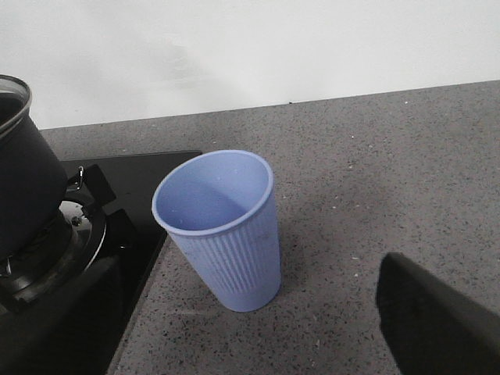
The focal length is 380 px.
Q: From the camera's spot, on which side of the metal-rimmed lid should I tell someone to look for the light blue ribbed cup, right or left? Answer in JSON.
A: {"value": "right"}
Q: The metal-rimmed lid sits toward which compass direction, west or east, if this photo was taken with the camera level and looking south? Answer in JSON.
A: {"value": "east"}
